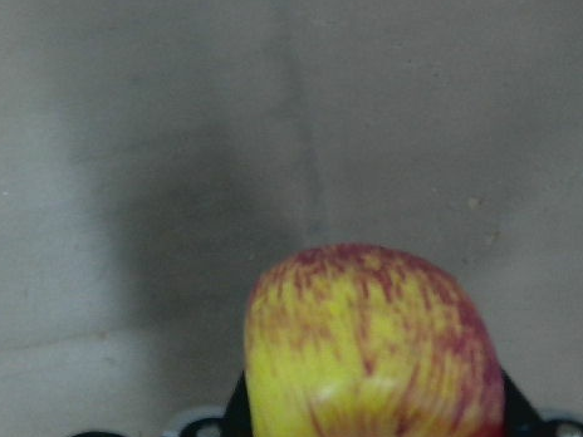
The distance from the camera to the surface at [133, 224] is 19cm.
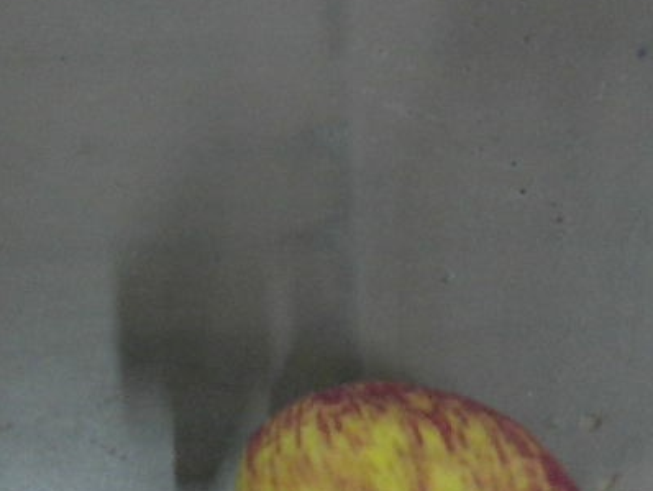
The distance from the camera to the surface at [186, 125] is 15cm.
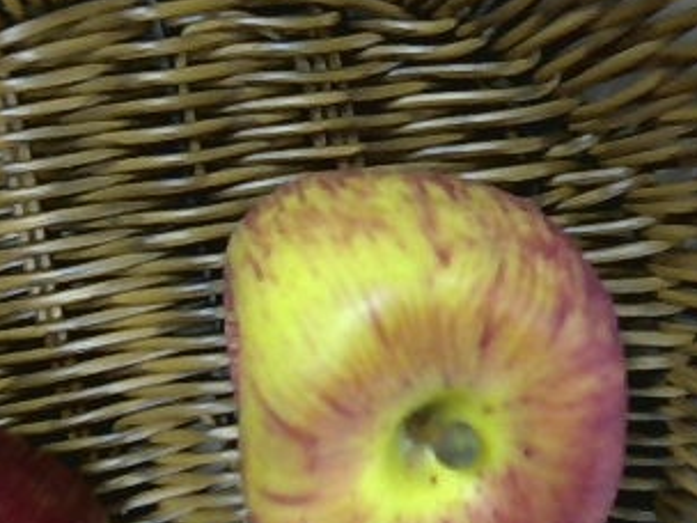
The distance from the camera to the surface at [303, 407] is 14cm.
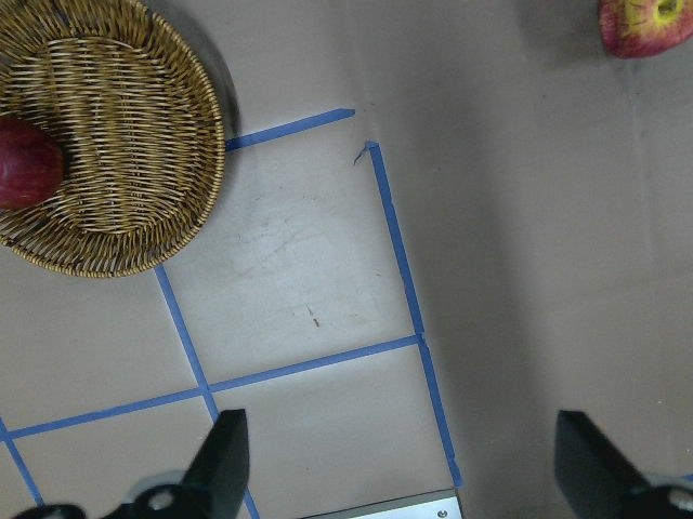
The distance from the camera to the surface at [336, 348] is 52cm.
